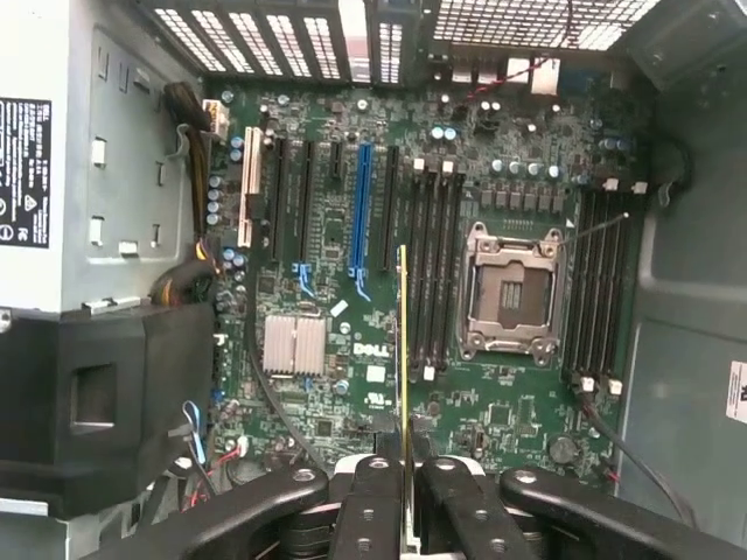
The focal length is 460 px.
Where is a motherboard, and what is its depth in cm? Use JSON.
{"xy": [509, 189], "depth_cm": 34.1}
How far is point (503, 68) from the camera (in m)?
0.318
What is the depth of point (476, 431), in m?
0.353
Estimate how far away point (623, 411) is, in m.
0.345
